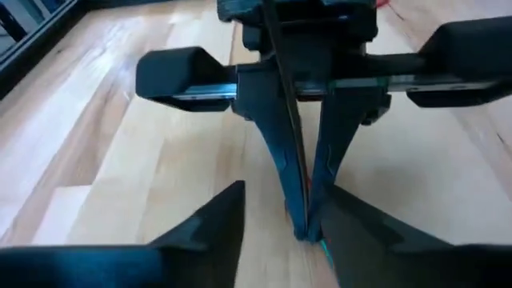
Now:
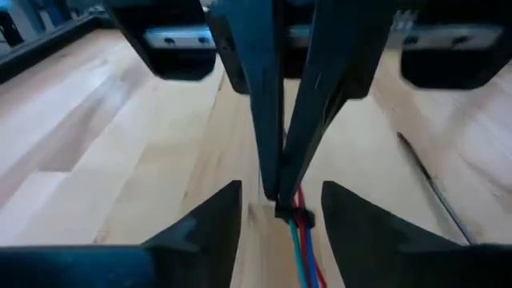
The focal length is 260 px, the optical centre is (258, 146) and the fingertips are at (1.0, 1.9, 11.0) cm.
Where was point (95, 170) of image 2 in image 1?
[117, 179]
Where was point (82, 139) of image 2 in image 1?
[98, 145]
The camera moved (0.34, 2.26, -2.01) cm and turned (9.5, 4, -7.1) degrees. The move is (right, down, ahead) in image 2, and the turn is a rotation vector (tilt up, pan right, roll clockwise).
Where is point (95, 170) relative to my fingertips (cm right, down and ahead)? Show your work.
Match in image 1: (117, 179)
Lens distortion: small
Without the rotation = (117, 179) rotated by (-9.5, -4, 7.1) degrees = (82, 206)
Disparity in y = 206 - 170 = 36 px
Pixels from centre = 206 - 146 = 60 px
Depth = (focal length * move down - pixels from centre * move ahead) / disparity = (260 * 2.26 - 60 * (-2.01)) / 36 = (587.6 - (-120.6)) / 36 = 708.2 / 36 = 19.7 cm
Right of the camera: about -12.5 cm
Down from the camera: about 1.9 cm
Offset = (right, down, depth) - fingertips = (-12.5, 1.9, 19.7) - (1.0, 1.9, 11.0) = (-13.5, 0.0, 8.7) cm
Between the fingers? no
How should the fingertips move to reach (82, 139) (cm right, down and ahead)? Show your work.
Match in image 1: (98, 145)
Lens distortion: small
Without the rotation = (98, 145) rotated by (-9.5, -4, 7.1) degrees = (69, 167)
Disparity in y = 167 - 139 = 28 px
Pixels from centre = 167 - 146 = 21 px
Depth = (focal length * move down - pixels from centre * move ahead) / disparity = (260 * 2.26 - 21 * (-2.01)) / 28 = (587.6 - (-42.21)) / 28 = 629.81 / 28 = 22.5 cm
Right of the camera: about -15.4 cm
Down from the camera: about -0.6 cm
Offset = (right, down, depth) - fingertips = (-15.4, -0.6, 22.5) - (1.0, 1.9, 11.0) = (-16.4, -2.5, 11.5) cm
Between the fingers? no
